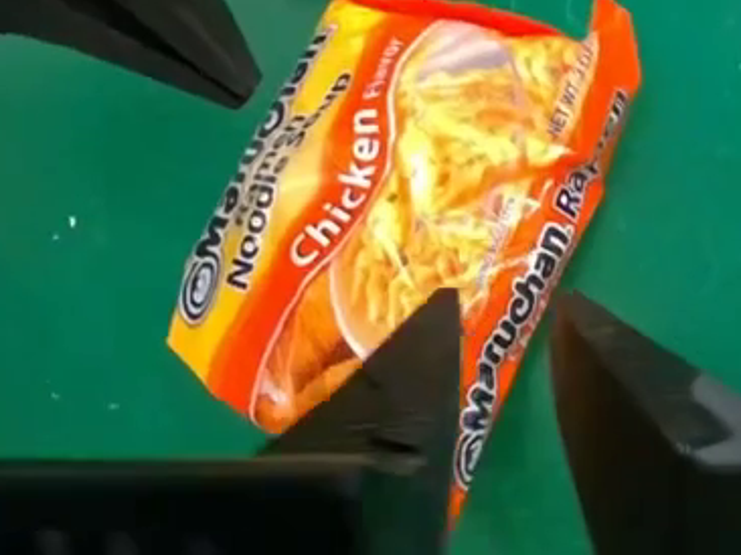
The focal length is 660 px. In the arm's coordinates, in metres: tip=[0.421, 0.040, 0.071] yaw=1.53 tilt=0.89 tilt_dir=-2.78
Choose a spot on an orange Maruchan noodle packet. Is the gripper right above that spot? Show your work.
Orange Maruchan noodle packet: at (416, 185)
Where the gripper would land: (616, 386)
Error right in the picture ≈ -0.036 m
Error up in the picture ≈ 0.047 m
Picture right, in the arm's axes = (cos(yaw), sin(yaw)) = (cos(1.53), sin(1.53)) = (0.041, 0.999)
Picture up, in the arm's axes = (-sin(yaw), cos(yaw)) = (-0.999, 0.041)
Move = error right × picture right + error up × picture up = -0.036 × (0.041, 0.999) + 0.047 × (-0.999, 0.041) = (-0.048, -0.034) m
Target = tip + move = (0.421, 0.040) + (-0.048, -0.034) = (0.373, 0.006) m
Length of the move = √((-0.048)² + (-0.034)²) = 0.059 m
Lined up (within 0.02 m)? 0.059 ≥ 0.02, so no
